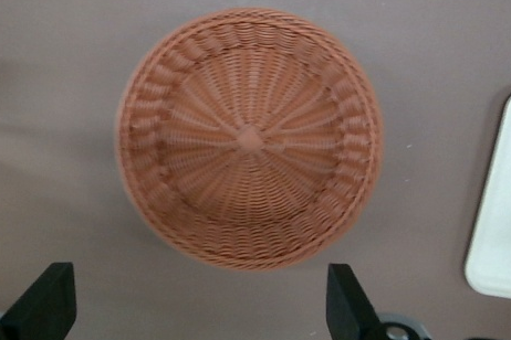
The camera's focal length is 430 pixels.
Query: Report the distance the round wicker basket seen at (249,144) lies ahead of the fingertips along the gripper's heading. Use cm.
Result: 35.1
Query: What's the horizontal offset of the round wicker basket from the tool tip in this view? Use cm. Use signs: + is right.
Result: +3.0
